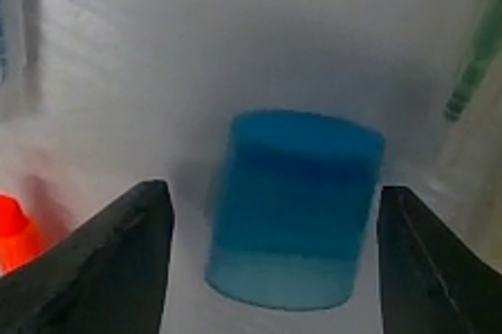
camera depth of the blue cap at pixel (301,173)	142 mm
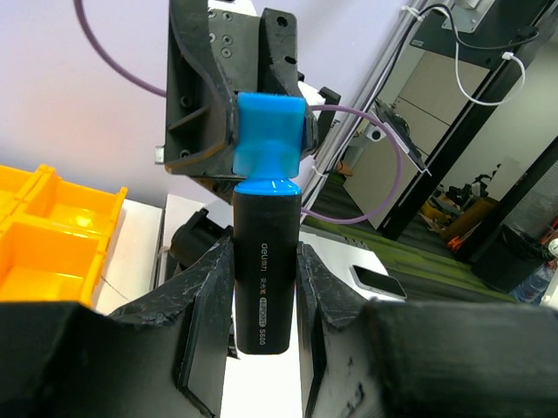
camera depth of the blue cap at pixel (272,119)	121 mm
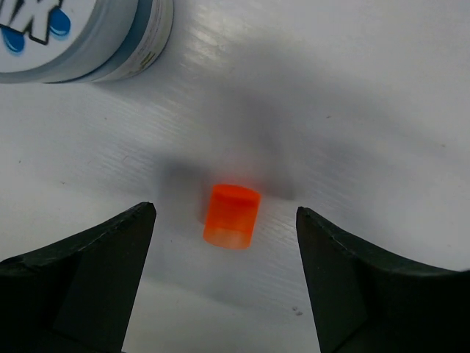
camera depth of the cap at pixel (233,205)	149 mm
